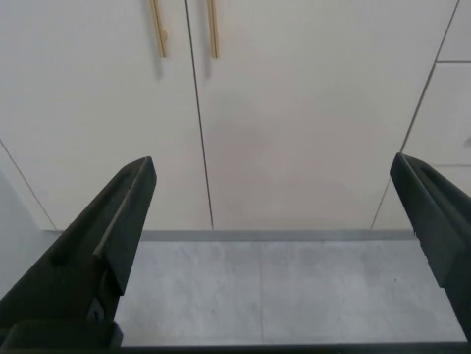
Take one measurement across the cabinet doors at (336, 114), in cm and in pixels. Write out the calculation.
Actual span ~ 37.9 cm
Opposite edges: (202, 114), (411, 114)
Apparent span = 411 - 202 = 209 px
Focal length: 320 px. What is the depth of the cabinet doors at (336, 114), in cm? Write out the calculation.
Distance = focal length * actual span / apparent span = 320 * 37.9 / 209 = 58.0 cm
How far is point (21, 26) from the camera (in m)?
0.47
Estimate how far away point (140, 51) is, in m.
0.49
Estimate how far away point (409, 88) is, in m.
0.54
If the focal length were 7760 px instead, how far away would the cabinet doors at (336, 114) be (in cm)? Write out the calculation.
Distance = focal length * actual span / apparent span = 7760 * 37.9 / 209 = 1407.2 cm
